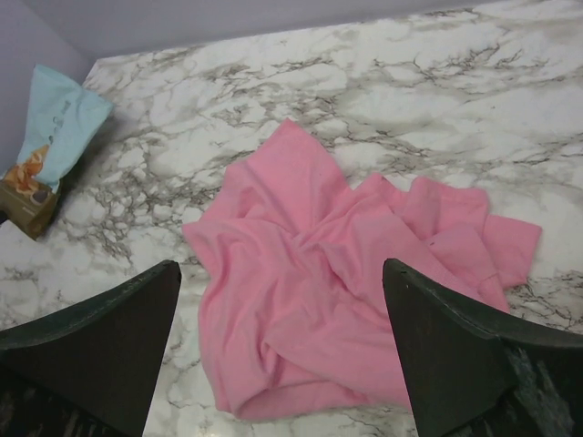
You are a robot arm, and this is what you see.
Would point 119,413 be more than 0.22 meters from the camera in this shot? no
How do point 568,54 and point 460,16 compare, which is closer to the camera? point 568,54
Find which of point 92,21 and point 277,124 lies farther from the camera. point 92,21
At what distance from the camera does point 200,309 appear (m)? ~0.40 meters
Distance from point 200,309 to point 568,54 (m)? ~0.49 meters
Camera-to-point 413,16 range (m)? ~0.49 meters
